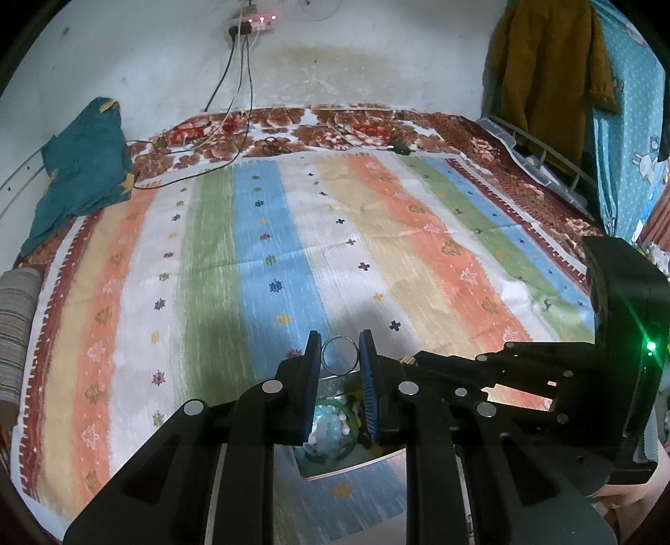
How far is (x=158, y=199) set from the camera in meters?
0.51

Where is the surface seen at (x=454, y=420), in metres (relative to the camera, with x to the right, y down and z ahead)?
(0.036, 0.044, 0.065)

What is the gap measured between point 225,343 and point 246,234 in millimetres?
224

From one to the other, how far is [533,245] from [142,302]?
2.858ft

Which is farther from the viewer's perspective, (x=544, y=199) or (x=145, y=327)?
(x=544, y=199)

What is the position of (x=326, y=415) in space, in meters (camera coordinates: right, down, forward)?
(-0.014, 0.154, 0.257)

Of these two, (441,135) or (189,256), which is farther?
(441,135)

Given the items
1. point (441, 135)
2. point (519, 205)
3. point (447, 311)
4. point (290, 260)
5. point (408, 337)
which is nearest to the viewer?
point (408, 337)

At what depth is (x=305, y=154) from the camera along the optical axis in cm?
71.2

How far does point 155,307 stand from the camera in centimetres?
32.0

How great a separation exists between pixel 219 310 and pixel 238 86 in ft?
2.87

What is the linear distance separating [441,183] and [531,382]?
694 mm

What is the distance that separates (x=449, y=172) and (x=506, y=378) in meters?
0.81

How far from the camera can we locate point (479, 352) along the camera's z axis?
33.1 centimetres

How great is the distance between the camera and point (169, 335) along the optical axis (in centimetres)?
29.6

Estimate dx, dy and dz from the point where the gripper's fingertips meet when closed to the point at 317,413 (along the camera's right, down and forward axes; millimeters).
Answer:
(-24, 116, 126)

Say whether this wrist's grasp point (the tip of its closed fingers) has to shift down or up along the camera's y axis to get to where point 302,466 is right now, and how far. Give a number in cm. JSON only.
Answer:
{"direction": "down", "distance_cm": 16.5}

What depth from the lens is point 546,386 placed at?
0.360ft

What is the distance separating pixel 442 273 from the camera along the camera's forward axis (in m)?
0.43

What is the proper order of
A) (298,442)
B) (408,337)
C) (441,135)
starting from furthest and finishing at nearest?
(441,135)
(408,337)
(298,442)

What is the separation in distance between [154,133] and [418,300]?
42.62 inches

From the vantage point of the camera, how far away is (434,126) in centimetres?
93.4

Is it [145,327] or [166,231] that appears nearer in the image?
[145,327]

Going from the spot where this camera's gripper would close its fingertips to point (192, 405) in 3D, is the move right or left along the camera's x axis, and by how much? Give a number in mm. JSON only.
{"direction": "left", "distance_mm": 45}

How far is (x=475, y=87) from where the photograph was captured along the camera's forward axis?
92.6 cm

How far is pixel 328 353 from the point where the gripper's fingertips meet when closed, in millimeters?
199

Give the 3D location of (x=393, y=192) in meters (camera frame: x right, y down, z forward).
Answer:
(0.134, -0.207, 0.601)
